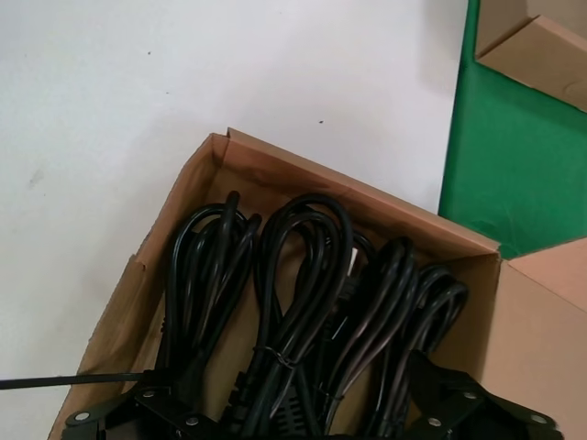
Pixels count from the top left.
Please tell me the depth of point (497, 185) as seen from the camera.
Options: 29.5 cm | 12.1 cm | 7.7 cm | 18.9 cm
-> 29.5 cm
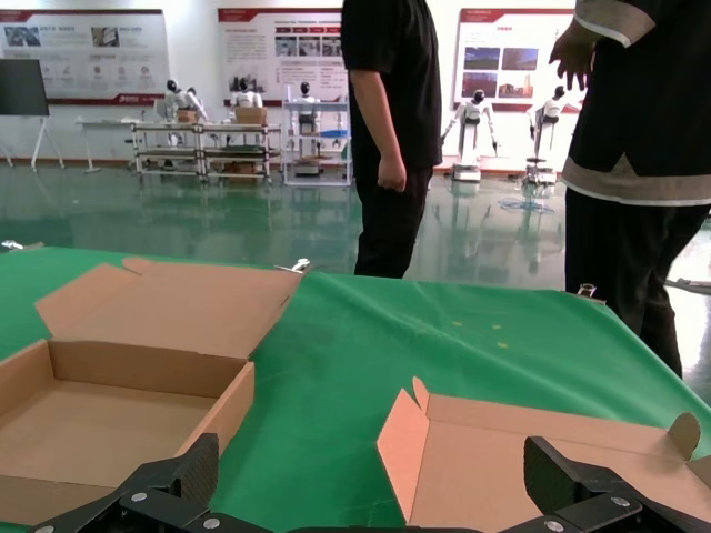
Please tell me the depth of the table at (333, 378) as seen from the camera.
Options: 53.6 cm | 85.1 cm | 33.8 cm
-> 53.6 cm
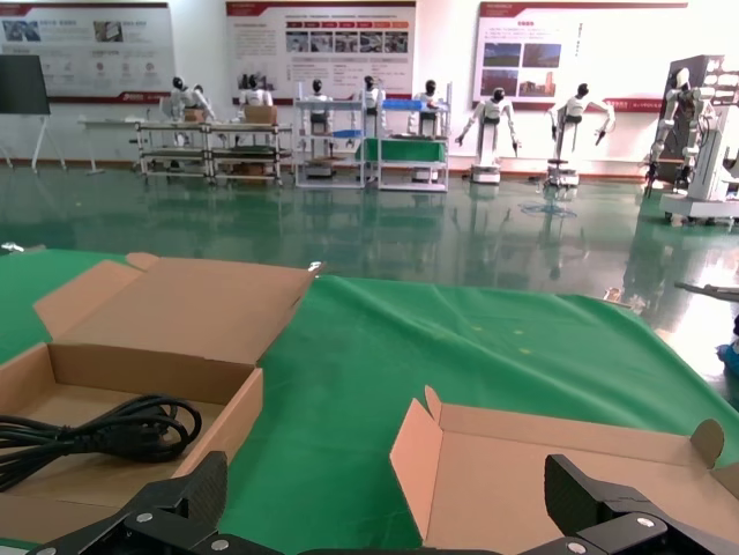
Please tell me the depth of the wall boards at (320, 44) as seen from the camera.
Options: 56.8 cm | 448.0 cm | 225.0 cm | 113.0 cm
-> 448.0 cm
